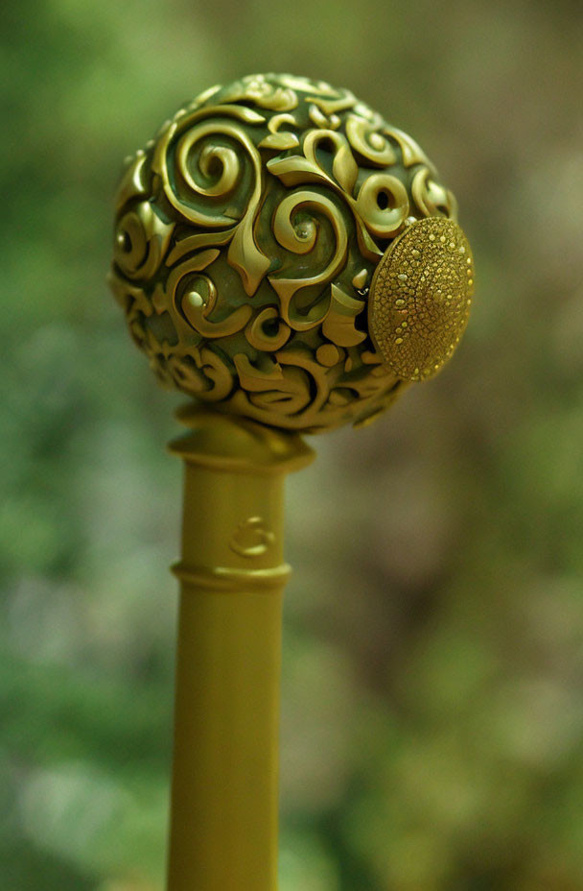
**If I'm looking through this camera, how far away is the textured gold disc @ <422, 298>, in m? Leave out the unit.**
0.304

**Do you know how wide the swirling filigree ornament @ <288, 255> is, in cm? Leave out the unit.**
7.4

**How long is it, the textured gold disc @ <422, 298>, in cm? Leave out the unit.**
3.3

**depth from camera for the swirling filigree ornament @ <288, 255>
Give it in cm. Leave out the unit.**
30.1

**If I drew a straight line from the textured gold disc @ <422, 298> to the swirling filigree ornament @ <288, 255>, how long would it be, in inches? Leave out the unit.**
1.1

